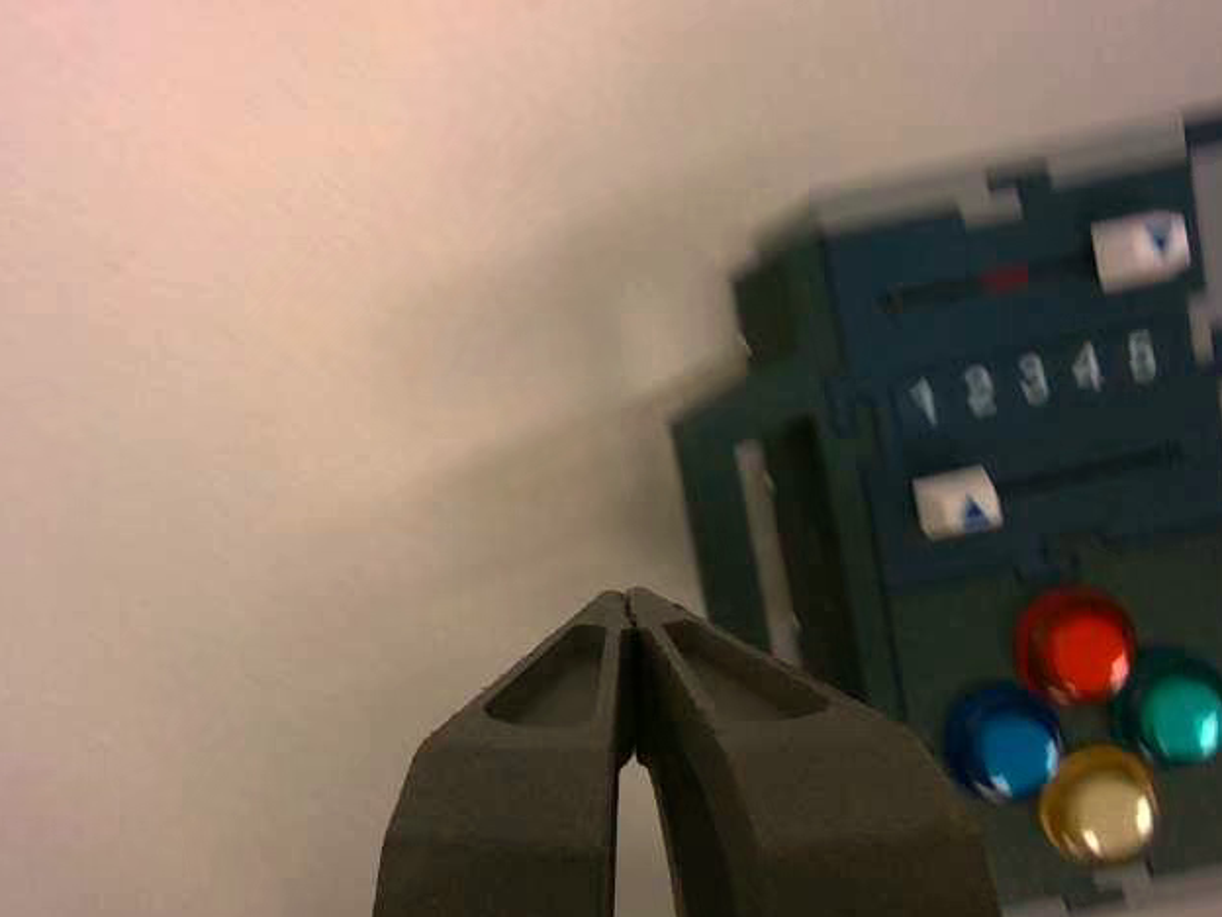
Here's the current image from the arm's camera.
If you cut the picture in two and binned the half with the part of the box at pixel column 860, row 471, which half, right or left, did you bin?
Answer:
Right
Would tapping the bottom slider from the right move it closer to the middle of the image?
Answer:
Yes
